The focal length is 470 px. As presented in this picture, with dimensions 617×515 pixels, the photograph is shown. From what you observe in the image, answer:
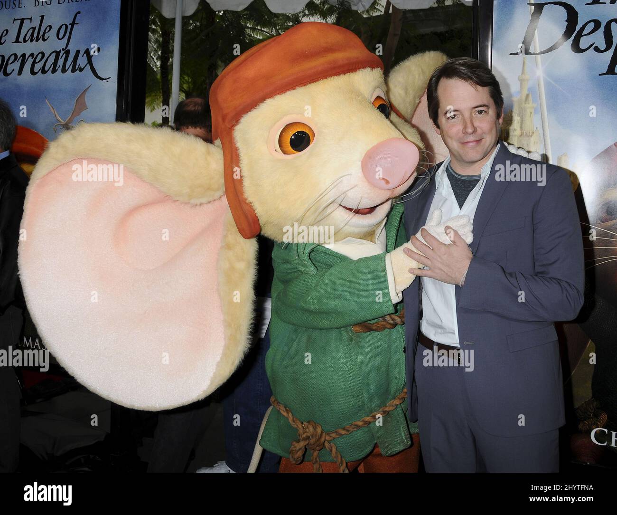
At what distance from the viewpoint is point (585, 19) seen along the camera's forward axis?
222cm

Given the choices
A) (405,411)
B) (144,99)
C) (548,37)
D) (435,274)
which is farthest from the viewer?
(144,99)

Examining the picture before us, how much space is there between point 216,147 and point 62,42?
1.74 meters

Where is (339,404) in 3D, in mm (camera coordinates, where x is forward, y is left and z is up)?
(1723, -114, -535)

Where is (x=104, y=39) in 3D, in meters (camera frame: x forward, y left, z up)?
(2.66, 1.15, 1.23)

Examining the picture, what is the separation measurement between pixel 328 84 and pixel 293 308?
31.4 inches

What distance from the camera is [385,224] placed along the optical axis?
1.81 m

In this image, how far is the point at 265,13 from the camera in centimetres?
549

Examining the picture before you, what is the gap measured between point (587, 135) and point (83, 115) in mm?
2696

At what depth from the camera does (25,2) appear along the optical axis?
2.77 m

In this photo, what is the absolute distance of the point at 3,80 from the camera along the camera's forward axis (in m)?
2.85

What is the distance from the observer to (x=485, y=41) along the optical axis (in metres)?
2.27

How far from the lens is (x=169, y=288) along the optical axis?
5.58 ft

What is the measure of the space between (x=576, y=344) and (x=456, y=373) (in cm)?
129

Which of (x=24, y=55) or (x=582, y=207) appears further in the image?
(x=24, y=55)

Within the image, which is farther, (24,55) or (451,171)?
(24,55)

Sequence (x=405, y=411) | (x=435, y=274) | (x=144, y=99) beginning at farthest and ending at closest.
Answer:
(x=144, y=99) → (x=405, y=411) → (x=435, y=274)

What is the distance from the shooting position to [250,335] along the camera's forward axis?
172cm

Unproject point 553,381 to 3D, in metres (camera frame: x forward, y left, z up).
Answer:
(1.56, -0.81, -0.41)

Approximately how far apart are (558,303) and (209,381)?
118 cm

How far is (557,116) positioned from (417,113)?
74cm

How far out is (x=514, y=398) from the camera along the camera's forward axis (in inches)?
60.6
